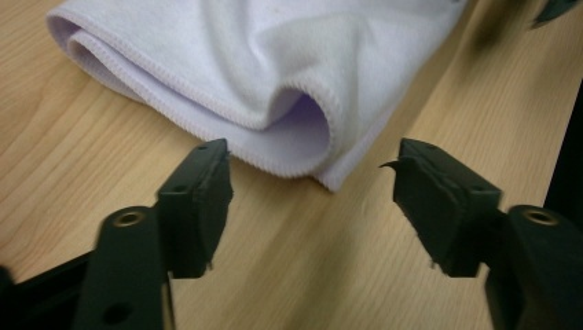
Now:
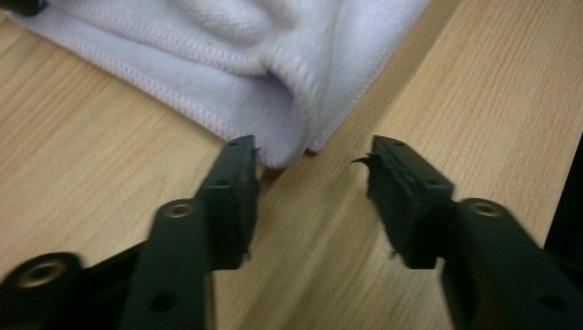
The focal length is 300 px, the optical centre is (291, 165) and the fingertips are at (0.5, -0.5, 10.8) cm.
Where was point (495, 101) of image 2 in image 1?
[479, 148]
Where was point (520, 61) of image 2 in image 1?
[498, 117]
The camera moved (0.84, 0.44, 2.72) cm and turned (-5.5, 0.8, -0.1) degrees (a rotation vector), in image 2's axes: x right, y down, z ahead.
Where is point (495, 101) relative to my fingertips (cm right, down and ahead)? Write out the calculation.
Match in image 1: (479, 148)
Lens distortion: small
Corrected for the turn = (479, 148) rotated by (5.5, -0.8, 0.1) degrees = (475, 119)
Parallax in x = 475 - 495 = -20 px
Pixels from centre = 475 - 291 = 184 px
Depth = (focal length * move right - pixels from centre * move ahead) / parallax = (300 * 0.84 - 184 * 2.72) / (-20) = (252 - 500.48) / (-20) = -248.48 / (-20) = 12.4 cm
Right of the camera = (x - centre x) * depth / focal length = (495 - 291) * 12.4 / 300 = 8.4 cm
Down from the camera = (y - centre y) * depth / focal length = (101 - 165) * 12.4 / 300 = -2.6 cm
Offset = (right, down, depth) - fingertips = (8.4, -2.6, 12.4) - (0.5, -0.5, 10.8) = (7.9, -2.1, 1.6) cm
Would the fingertips close on that exact spot? no
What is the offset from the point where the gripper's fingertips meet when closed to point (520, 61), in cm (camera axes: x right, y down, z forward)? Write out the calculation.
Match in image 1: (498, 117)
Lens distortion: small
Corrected for the turn = (498, 117) rotated by (5.5, -0.8, 0.1) degrees = (496, 88)
Parallax in y = 88 - 61 = 27 px
Pixels from centre = 88 - 165 = -77 px
Depth = (focal length * move down - pixels from centre * move ahead) / parallax = (300 * 0.44 - (-77) * 2.72) / 27 = (132 - (-209.44)) / 27 = 341.44 / 27 = 12.6 cm
Right of the camera = (x - centre x) * depth / focal length = (520 - 291) * 12.6 / 300 = 9.6 cm
Down from the camera = (y - centre y) * depth / focal length = (61 - 165) * 12.6 / 300 = -4.4 cm
Offset = (right, down, depth) - fingertips = (9.6, -4.4, 12.6) - (0.5, -0.5, 10.8) = (9.1, -3.9, 1.8) cm
Would the fingertips close on that exact spot? no
